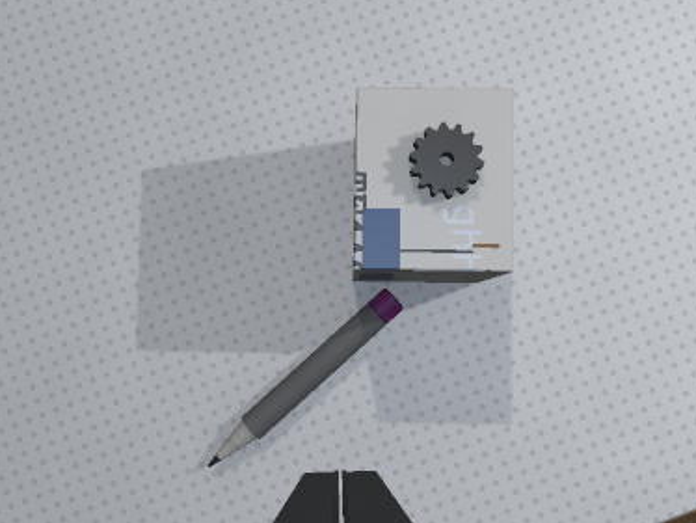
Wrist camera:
The estimated depth of the box @ <415, 216> from the camera is 13.1 inches.
The camera depth at the gear @ <451, 149> is 12.8 inches.
The box @ <415, 216> and the marker @ <311, 373> sit about 4.8 inches from each other.
The marker @ <311, 373> appears at a camera distance of 16.0 inches.
The estimated distance from pixel <341, 358> to the gear @ <451, 149> is 5.5 inches.
The Euclidean distance from pixel <555, 438> to pixel <646, 509> measures 2.5 inches.
